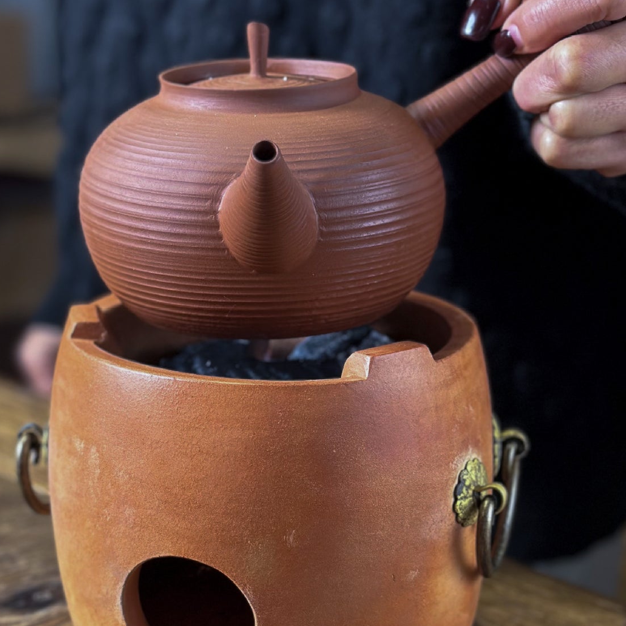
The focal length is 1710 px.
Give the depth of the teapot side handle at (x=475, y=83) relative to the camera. The distance between the lens and the teapot side handle at (x=475, y=83) is 63.2 cm.
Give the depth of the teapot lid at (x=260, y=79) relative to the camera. The distance between the lens and the teapot lid at (x=260, y=79) is 62.6 cm.
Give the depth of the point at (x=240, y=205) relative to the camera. The distance between the lens and the point at (x=240, y=205) is 56.6 cm.
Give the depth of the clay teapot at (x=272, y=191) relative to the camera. The distance between the lens and the clay teapot at (x=272, y=191) is 55.8 cm.
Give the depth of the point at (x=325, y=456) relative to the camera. The distance between the lens and the point at (x=325, y=456) is 57.8 cm.
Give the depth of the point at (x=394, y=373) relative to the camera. The distance between the lens and the point at (x=394, y=373) is 58.7 cm.
